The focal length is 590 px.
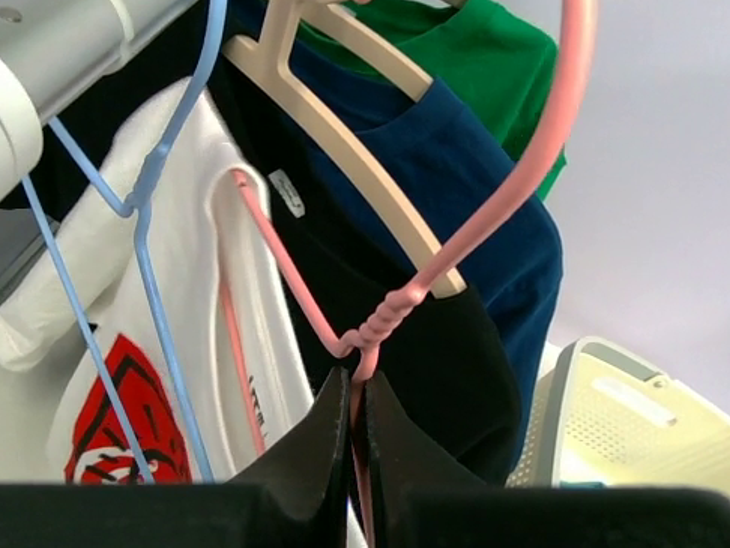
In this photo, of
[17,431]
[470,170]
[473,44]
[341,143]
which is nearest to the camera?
[341,143]

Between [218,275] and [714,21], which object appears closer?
[218,275]

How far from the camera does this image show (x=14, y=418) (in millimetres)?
533

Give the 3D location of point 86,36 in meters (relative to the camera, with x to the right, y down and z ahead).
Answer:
(-0.051, -0.043, 0.109)

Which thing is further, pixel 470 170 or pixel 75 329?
pixel 75 329

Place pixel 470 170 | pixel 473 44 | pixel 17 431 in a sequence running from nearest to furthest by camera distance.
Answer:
pixel 470 170
pixel 473 44
pixel 17 431

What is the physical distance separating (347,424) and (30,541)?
74 mm

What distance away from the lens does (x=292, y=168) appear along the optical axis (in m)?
0.335

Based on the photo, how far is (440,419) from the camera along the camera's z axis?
28.3 centimetres

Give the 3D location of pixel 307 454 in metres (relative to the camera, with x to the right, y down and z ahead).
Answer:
(-0.009, 0.028, 0.089)

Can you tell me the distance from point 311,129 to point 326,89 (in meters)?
0.114

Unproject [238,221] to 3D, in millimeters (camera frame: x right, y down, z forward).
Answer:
(-53, -22, 249)

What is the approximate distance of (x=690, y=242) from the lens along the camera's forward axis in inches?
28.79

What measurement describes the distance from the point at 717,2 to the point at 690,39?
0.120ft

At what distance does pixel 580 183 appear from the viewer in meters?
0.713

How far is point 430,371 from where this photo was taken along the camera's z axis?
278 mm

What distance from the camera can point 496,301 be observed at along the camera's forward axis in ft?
1.239

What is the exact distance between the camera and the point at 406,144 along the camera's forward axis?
1.224 feet

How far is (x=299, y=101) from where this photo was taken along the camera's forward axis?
11.27 inches

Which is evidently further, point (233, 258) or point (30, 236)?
point (30, 236)

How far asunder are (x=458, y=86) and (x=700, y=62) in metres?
0.312

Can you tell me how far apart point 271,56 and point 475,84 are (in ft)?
0.670

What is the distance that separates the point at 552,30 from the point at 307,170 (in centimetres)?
39.3
